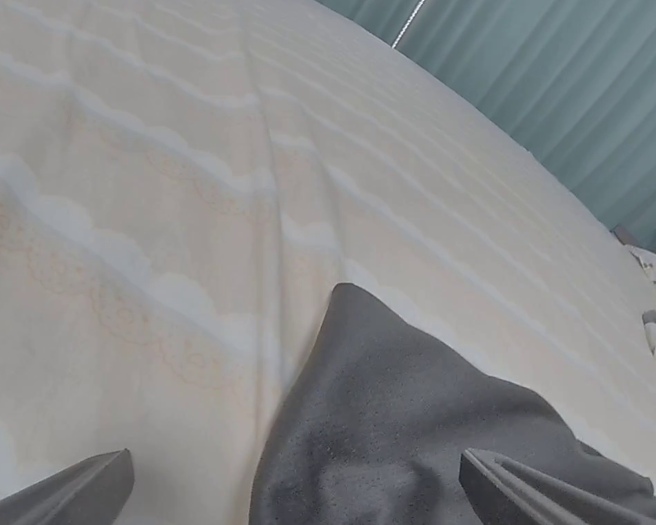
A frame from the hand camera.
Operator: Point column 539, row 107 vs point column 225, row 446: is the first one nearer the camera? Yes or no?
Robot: no
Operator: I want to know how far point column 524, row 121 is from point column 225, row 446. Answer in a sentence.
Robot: It comes to 164 cm.
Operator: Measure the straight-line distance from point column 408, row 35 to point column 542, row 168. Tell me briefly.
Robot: 72 cm or so.
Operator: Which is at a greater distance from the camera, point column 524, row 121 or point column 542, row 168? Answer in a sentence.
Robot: The farther one is point column 524, row 121.
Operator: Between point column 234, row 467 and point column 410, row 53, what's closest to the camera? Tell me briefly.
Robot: Going with point column 234, row 467.
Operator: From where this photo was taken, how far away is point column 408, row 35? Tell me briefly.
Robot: Roughly 128 cm.
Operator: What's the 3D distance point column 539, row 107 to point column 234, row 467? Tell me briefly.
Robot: Approximately 165 cm.
